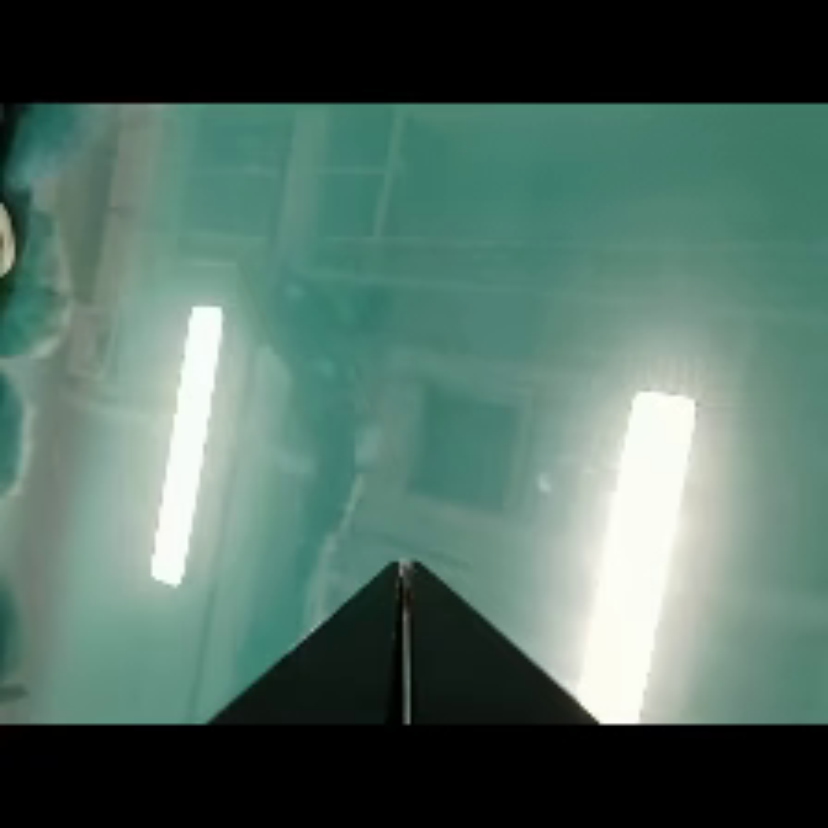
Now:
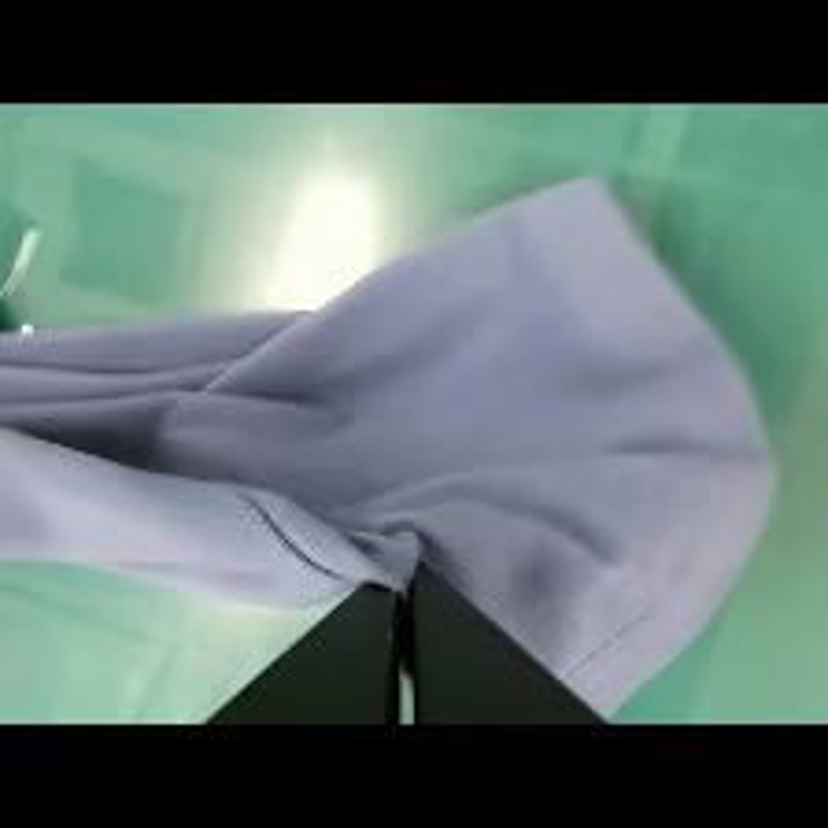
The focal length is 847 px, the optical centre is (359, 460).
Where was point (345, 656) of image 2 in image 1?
on the gripper
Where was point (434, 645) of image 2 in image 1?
on the gripper
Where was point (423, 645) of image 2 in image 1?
on the gripper
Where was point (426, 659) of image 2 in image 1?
on the gripper
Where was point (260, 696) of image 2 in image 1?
on the gripper
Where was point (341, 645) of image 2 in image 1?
on the gripper
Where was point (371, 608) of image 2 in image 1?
on the gripper
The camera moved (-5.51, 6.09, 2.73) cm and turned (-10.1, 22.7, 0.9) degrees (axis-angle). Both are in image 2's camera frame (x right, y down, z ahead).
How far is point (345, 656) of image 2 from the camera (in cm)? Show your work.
Same point in image 1: it moves with the camera, so can't triangulate
Depth: about 12.4 cm
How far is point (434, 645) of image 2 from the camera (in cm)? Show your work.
Same point in image 1: it moves with the camera, so can't triangulate
Depth: about 13.0 cm
